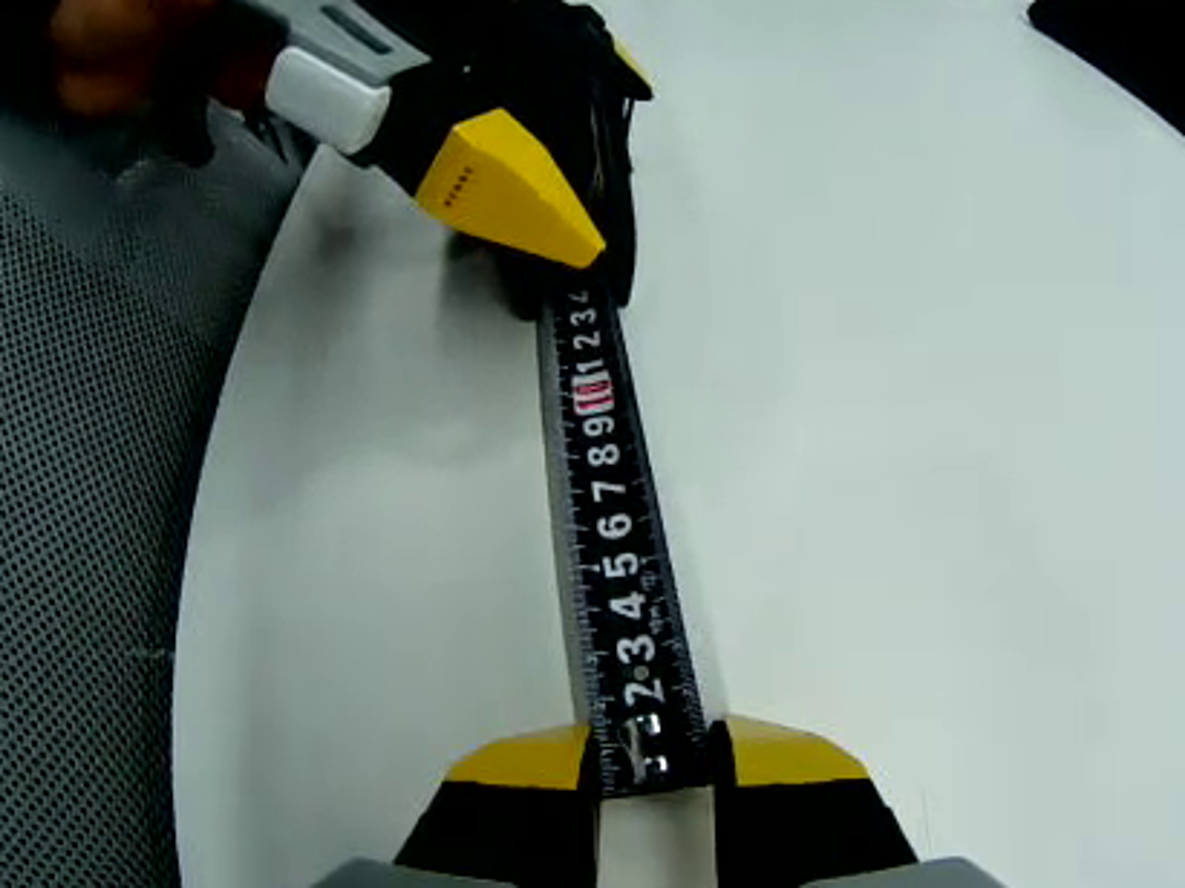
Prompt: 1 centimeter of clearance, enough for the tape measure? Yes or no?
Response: No.

